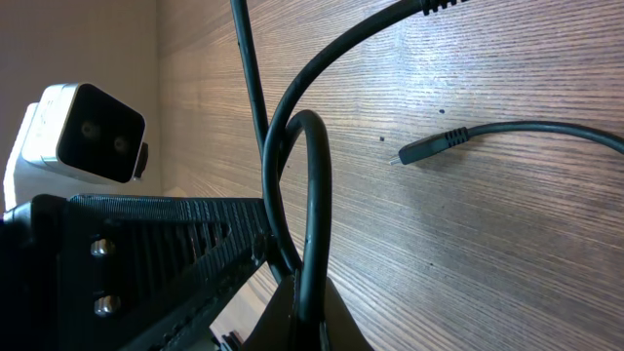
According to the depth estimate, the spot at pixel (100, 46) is 64.1 cm from the camera.
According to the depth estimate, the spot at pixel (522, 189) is 17.7 cm from the camera.
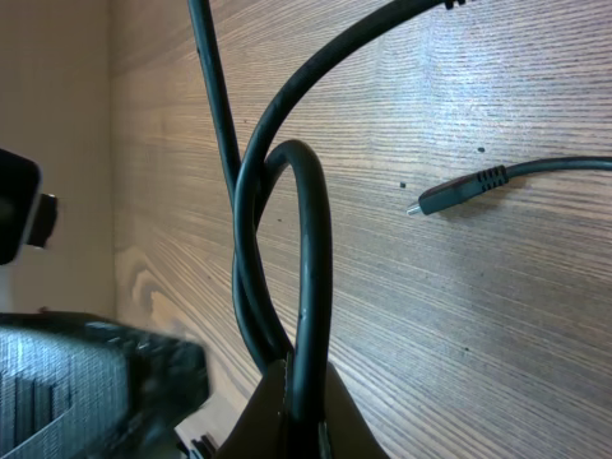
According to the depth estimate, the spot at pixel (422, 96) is 23.4 cm from the camera.
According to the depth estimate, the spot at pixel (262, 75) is 35.5 cm from the camera.
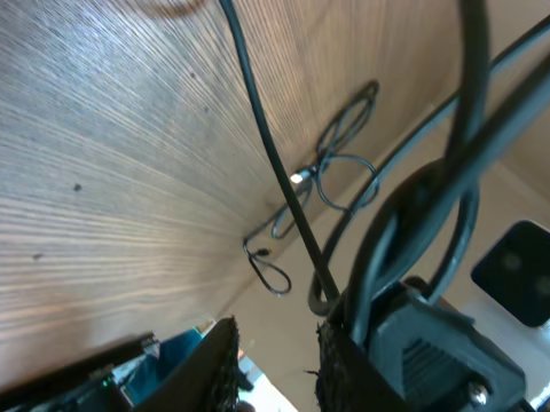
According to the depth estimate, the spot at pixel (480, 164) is 8.0 cm from the camera.
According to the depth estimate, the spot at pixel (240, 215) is 47.2 cm from the camera.
